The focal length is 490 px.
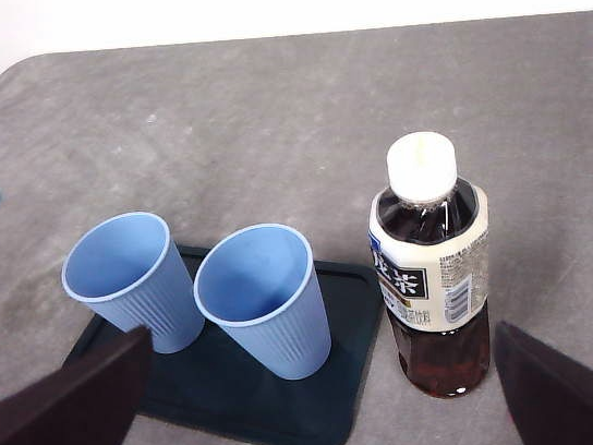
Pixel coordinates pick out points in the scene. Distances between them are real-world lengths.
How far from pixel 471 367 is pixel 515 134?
28.0cm

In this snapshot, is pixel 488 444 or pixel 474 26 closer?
pixel 488 444

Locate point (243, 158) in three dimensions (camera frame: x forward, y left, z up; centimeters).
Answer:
(58.9, 6.3, 7.6)

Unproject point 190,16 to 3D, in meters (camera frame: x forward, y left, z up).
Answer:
(0.786, 0.167, 0.324)

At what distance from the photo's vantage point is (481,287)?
26.2 cm

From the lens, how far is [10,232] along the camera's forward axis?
60.9 centimetres

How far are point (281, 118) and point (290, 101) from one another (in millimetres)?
33

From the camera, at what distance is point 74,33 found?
2.891 ft

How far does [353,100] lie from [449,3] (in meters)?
0.199

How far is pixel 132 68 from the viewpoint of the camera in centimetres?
80.8

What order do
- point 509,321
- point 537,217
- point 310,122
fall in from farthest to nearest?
1. point 310,122
2. point 537,217
3. point 509,321

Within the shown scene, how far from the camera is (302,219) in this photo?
0.500 m

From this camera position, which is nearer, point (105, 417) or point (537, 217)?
point (105, 417)

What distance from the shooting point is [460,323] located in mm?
275

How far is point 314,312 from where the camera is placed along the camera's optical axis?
13.31 inches

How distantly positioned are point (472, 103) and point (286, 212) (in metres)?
0.248

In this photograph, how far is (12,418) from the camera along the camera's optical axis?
8.2 cm

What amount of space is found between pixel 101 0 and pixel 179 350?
63.8 cm

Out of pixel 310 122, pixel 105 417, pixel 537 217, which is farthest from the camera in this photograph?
pixel 310 122

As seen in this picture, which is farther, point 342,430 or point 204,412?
point 204,412

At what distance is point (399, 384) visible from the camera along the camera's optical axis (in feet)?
1.199

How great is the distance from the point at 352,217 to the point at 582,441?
402 millimetres

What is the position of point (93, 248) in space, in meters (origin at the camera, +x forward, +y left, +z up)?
(0.400, 0.161, -0.020)
